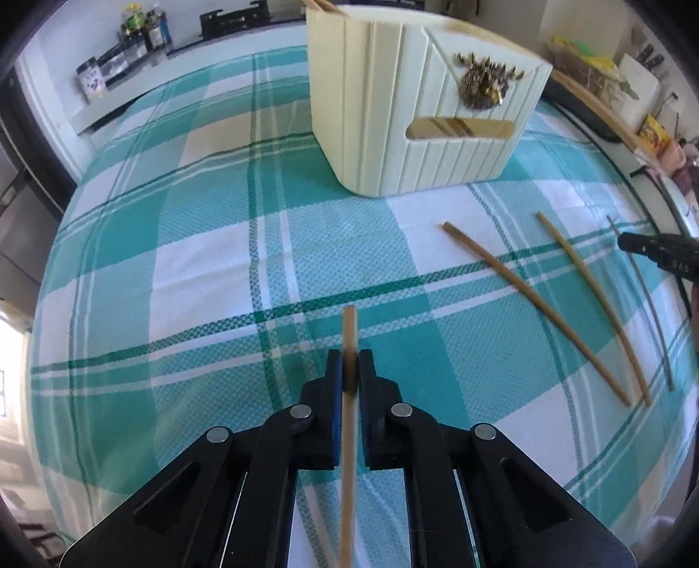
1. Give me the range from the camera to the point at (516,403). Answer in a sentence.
Seen from the camera, the point at (516,403) lies at a depth of 12.8 centimeters.
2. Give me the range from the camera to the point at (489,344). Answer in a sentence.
Seen from the camera, the point at (489,344) lies at a depth of 14.4 centimeters.
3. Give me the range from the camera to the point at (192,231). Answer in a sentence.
Seen from the camera, the point at (192,231) lies at a depth of 17.2 centimeters.
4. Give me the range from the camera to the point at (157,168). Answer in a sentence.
Seen from the camera, the point at (157,168) lies at a depth of 20.8 centimeters.
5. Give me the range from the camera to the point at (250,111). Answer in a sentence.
Seen from the camera, the point at (250,111) lies at a depth of 24.8 centimeters.
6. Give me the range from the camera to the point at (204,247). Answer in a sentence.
Seen from the camera, the point at (204,247) lies at a depth of 16.6 centimeters.
